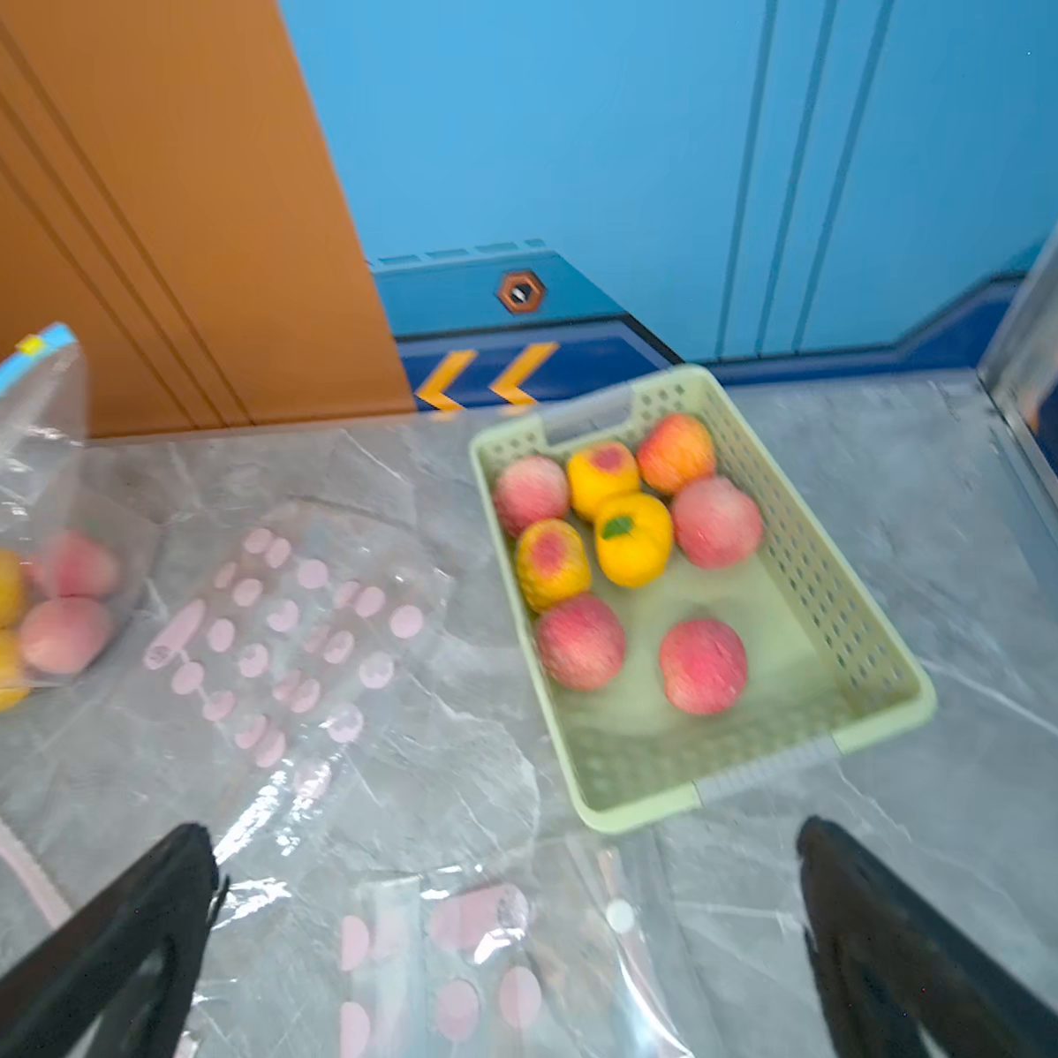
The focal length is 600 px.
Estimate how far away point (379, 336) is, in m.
0.599
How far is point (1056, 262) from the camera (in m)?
0.488
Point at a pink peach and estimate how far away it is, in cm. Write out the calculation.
Location: (702, 653)
Edge pixels: (661, 670), (746, 663)
Size in pixels = sqrt((746 - 661)**2 + (670 - 663)**2) = 85 px
True size ~ 5.4 cm
Depth = focal length * true size / size in pixels = 600 * 5.4 / 85 = 38.1 cm
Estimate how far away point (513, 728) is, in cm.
43.7
